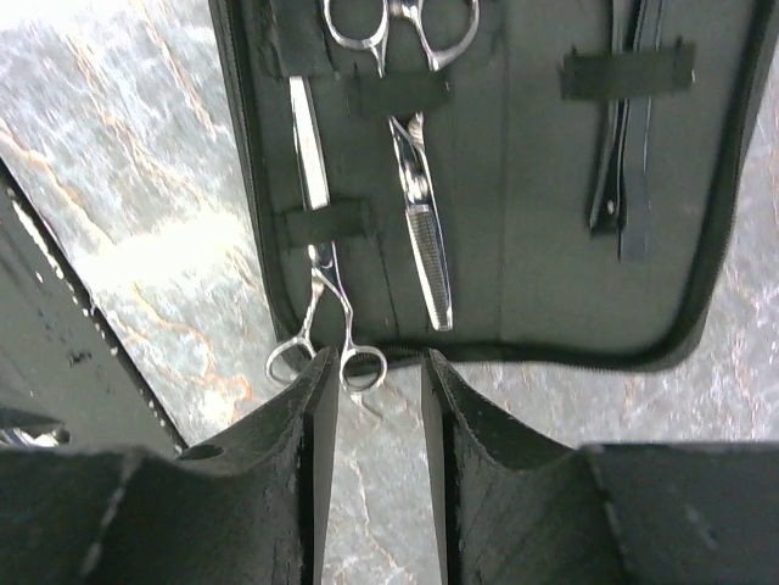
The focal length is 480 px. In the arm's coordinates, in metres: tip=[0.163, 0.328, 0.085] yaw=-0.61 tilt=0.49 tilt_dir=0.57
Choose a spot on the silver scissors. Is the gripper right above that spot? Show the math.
Silver scissors: pixel (325, 277)
Going straight down, the gripper lands at: (348, 275)
Error right in the image ≈ -0.011 m
Error up in the image ≈ 0.000 m
Image right, in the arm's axes = (cos(yaw), sin(yaw)) = (cos(-0.61), sin(-0.61)) = (0.820, -0.573)
Image up, in the arm's axes = (-sin(yaw), cos(yaw)) = (0.573, 0.820)
Move = error right * image right + error up * image up = -0.011 * (0.820, -0.573) + 0.000 * (0.573, 0.820) = (-0.009, 0.006) m
Target = tip + move = (0.163, 0.328) + (-0.009, 0.006) = (0.154, 0.334) m
Length of the move = sqrt((-0.009)^2 + 0.006^2) = 0.011 m
Lined up (within 0.02 m)? 0.011 < 0.02, so yes
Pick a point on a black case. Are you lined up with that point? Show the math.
Black case: pixel (523, 112)
Going straight down, the gripper lands at: (348, 275)
Error right in the image ≈ 0.077 m
Error up in the image ≈ 0.068 m
Image right, in the arm's axes = (cos(yaw), sin(yaw)) = (cos(-0.61), sin(-0.61)) = (0.820, -0.573)
Image up, in the arm's axes = (-sin(yaw), cos(yaw)) = (0.573, 0.820)
Move = error right * image right + error up * image up = 0.077 * (0.820, -0.573) + 0.068 * (0.573, 0.820) = (0.102, 0.012) m
Target = tip + move = (0.163, 0.328) + (0.102, 0.012) = (0.265, 0.340) m
Length of the move = sqrt(0.102^2 + 0.012^2) = 0.103 m
Lined up (within 0.02 m)? 0.103 >= 0.02, so no
